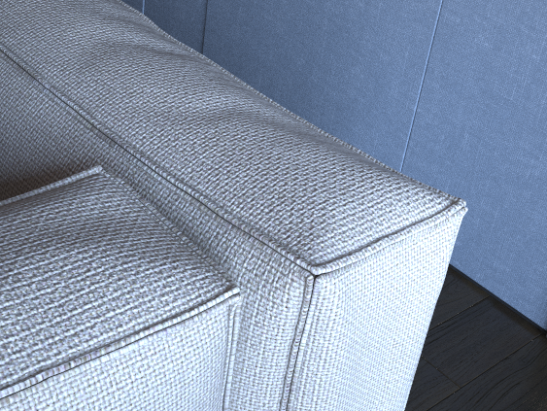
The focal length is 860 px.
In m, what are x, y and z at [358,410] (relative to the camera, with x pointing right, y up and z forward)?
(0.10, -0.25, 1.04)

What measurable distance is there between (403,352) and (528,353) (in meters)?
0.86

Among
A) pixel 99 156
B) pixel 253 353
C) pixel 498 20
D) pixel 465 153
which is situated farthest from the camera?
pixel 465 153

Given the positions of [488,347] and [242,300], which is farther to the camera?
[488,347]

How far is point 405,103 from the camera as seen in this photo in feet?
6.48

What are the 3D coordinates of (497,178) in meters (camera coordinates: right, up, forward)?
(0.49, 0.06, 1.83)

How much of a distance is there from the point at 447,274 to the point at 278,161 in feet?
3.62

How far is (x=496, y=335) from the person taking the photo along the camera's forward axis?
72.1 inches

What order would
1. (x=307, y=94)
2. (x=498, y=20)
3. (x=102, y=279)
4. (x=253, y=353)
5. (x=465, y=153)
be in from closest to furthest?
(x=102, y=279) < (x=253, y=353) < (x=498, y=20) < (x=465, y=153) < (x=307, y=94)

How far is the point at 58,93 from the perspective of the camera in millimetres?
1137

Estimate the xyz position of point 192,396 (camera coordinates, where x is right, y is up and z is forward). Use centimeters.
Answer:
(-8, -18, 83)

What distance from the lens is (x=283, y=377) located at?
95 cm

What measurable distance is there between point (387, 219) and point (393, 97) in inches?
43.4

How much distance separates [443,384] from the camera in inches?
66.4

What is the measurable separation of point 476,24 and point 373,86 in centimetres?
35

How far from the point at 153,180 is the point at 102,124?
0.13 metres

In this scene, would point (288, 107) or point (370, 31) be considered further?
point (288, 107)

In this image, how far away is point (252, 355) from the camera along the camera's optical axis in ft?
3.05

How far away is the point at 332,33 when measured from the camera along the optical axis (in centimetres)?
210

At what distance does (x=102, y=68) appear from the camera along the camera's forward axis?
1.16 meters

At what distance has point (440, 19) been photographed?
6.01 feet

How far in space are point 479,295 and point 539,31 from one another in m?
0.62

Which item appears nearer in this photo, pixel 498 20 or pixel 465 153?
pixel 498 20
